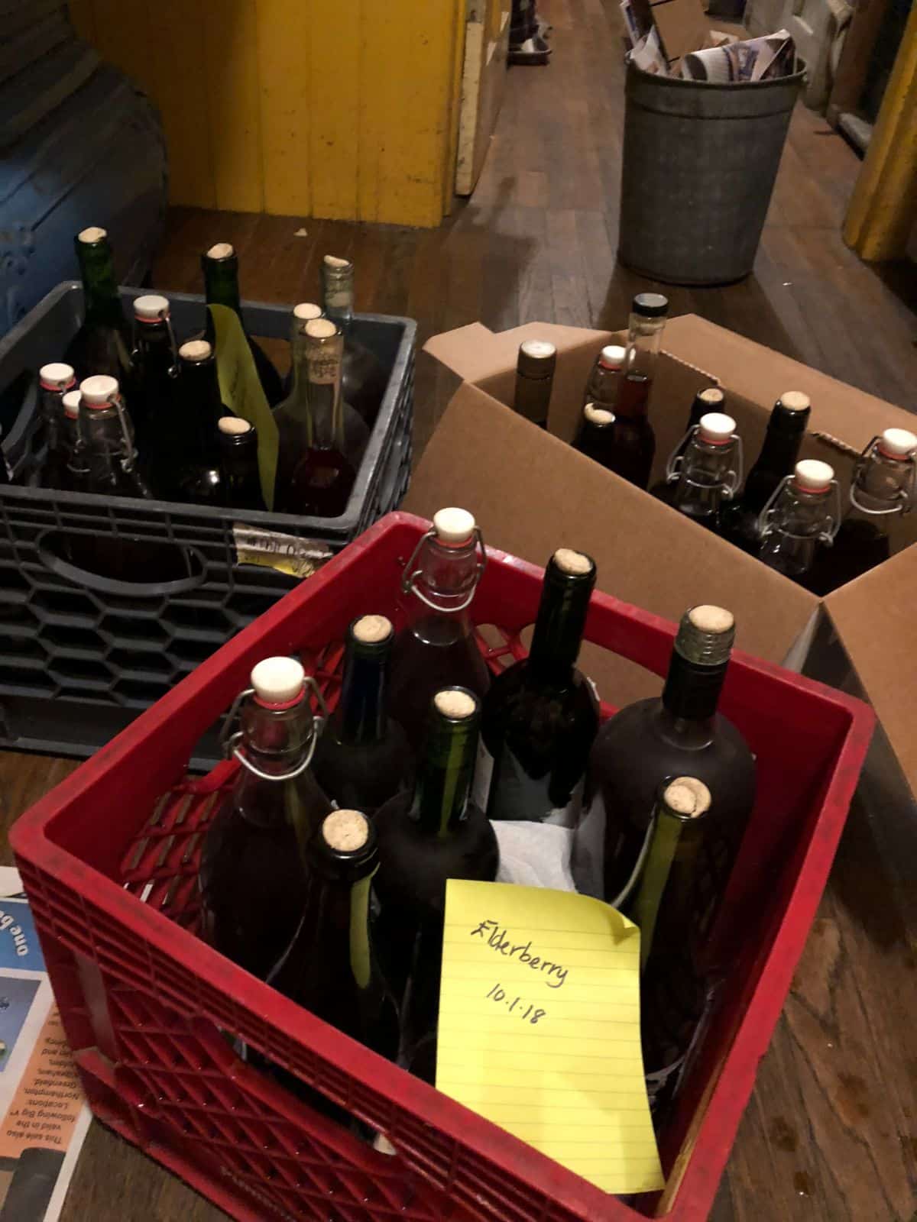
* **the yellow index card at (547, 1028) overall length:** 158 millimetres
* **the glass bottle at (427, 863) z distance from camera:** 721 millimetres
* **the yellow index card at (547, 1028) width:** 103 millimetres
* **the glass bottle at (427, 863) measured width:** 62 millimetres
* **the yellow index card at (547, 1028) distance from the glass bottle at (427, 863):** 121 millimetres
